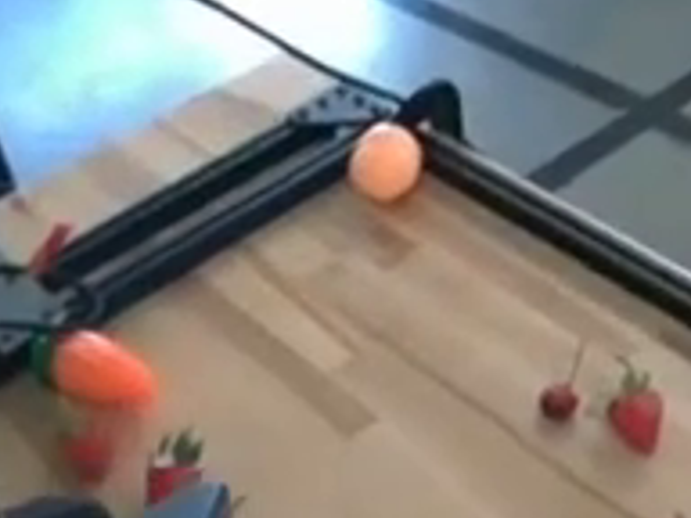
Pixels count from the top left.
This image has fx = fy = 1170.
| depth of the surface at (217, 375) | 0.768 metres |
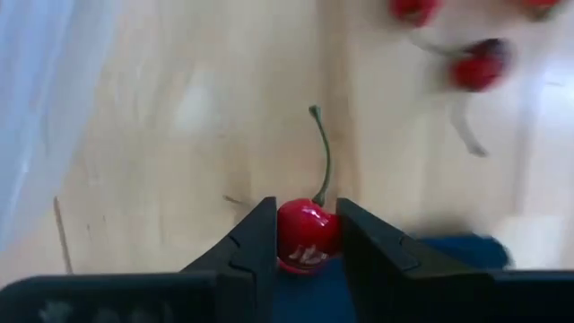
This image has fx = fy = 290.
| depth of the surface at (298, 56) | 0.131 metres |
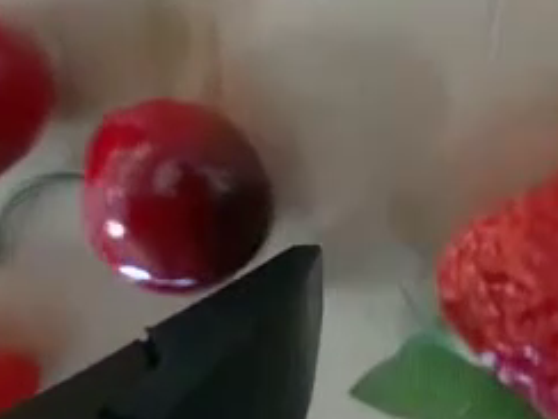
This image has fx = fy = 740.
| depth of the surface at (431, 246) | 0.108 metres |
